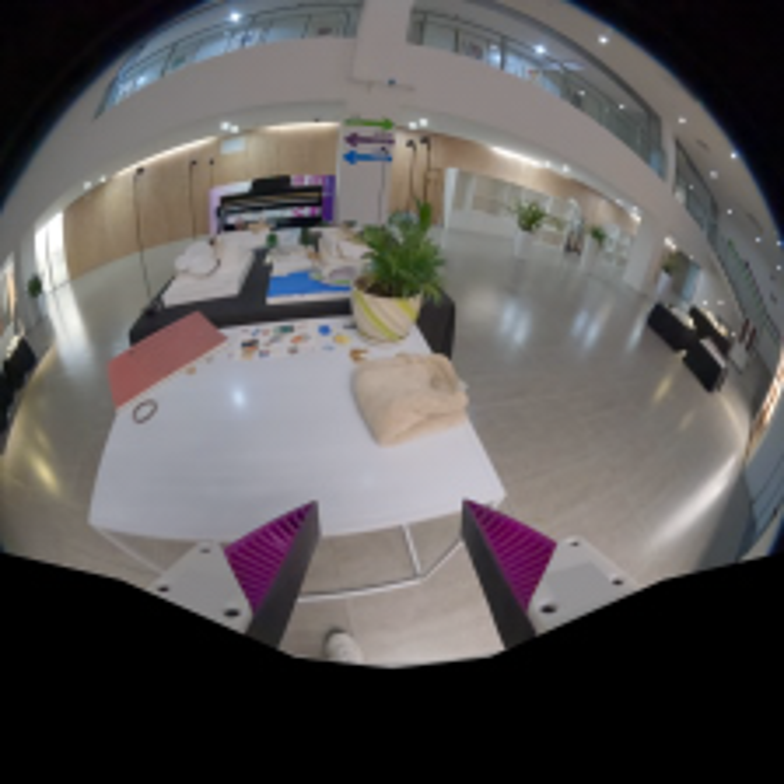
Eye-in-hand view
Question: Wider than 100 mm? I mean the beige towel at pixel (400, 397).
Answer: yes

